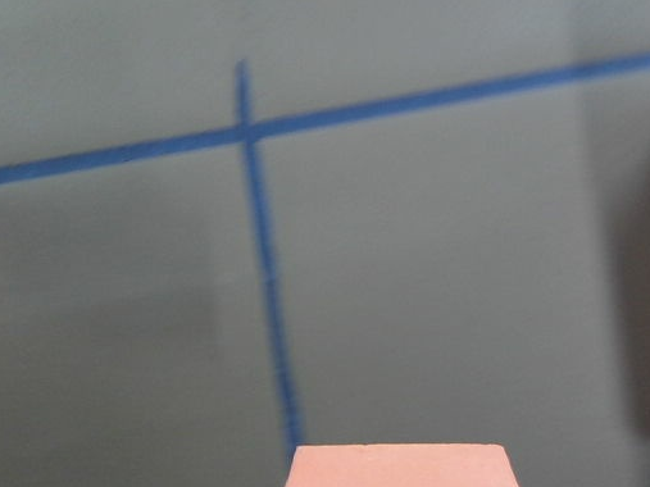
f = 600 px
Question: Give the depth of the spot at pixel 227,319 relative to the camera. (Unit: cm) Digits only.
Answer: 34.4

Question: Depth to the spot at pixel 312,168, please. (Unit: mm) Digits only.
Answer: 344

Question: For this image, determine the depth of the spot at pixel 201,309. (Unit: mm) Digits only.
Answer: 344

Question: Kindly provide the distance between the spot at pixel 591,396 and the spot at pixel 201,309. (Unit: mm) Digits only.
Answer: 230

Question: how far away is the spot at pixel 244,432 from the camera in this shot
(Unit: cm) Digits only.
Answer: 34.2

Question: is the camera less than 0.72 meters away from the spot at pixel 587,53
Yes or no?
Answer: Yes

